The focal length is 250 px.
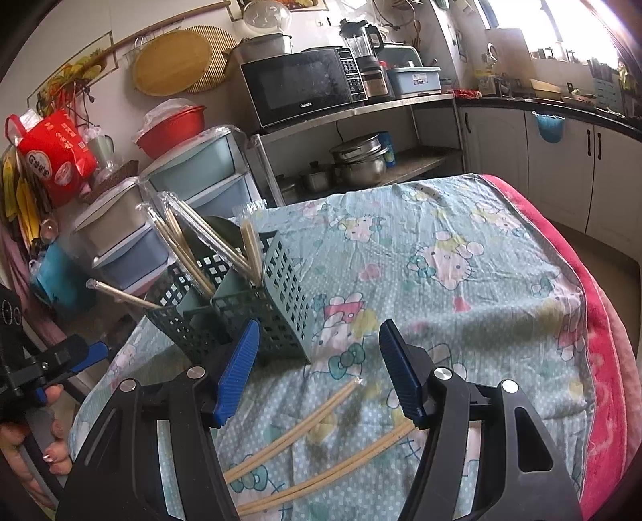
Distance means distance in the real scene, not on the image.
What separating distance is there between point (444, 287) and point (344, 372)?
15.2 centimetres

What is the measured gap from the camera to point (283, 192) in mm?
1055

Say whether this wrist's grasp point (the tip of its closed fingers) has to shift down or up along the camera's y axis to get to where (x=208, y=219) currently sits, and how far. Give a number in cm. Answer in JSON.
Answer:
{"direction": "up", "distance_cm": 8.5}

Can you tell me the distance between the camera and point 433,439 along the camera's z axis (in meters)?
0.048

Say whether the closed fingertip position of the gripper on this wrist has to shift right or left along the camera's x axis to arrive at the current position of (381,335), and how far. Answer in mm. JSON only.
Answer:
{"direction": "right", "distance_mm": 29}

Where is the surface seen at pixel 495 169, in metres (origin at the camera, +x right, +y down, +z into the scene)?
(1.015, -0.540, 1.070)

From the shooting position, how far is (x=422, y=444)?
0.140 meters

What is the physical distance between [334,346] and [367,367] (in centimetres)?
4.2

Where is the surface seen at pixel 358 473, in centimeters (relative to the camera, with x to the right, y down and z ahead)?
(3.1, 16.2, 13.7)

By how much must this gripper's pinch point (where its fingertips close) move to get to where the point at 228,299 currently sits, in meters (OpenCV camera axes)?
(-0.081, -0.005, 0.078)

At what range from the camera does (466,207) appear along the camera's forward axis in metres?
0.391

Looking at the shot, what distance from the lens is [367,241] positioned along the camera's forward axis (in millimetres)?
400

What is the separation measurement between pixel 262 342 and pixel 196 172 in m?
0.680

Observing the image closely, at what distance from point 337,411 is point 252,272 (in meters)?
0.141

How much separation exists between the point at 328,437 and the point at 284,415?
5.0 cm

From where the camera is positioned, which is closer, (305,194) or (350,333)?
(350,333)

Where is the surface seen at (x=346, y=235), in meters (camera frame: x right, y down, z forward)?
(0.050, -0.051, 0.439)

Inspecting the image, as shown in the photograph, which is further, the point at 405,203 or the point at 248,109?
the point at 248,109

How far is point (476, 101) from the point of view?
3.024ft

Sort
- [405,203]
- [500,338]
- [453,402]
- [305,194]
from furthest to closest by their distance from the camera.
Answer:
[305,194]
[405,203]
[500,338]
[453,402]

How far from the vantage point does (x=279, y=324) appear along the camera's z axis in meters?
0.221

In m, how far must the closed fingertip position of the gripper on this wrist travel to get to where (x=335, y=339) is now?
0.131

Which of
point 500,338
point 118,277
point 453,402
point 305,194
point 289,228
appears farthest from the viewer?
point 305,194

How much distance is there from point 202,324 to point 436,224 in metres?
0.375

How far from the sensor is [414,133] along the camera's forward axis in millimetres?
1413

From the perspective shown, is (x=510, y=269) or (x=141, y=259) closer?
(x=510, y=269)

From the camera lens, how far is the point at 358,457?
0.489 ft
